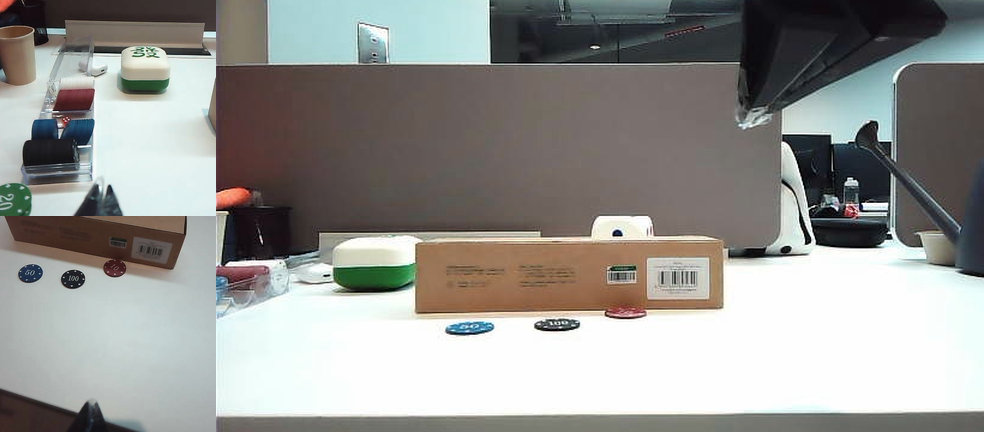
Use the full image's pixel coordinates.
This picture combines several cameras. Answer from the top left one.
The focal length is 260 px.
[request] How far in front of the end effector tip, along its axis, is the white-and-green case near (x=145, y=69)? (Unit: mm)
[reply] 333 mm
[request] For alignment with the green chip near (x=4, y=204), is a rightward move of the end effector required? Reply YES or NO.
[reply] NO
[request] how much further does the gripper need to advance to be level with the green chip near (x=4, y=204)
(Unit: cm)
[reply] 6.8 cm
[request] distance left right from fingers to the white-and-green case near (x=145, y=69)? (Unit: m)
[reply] right: 0.037 m
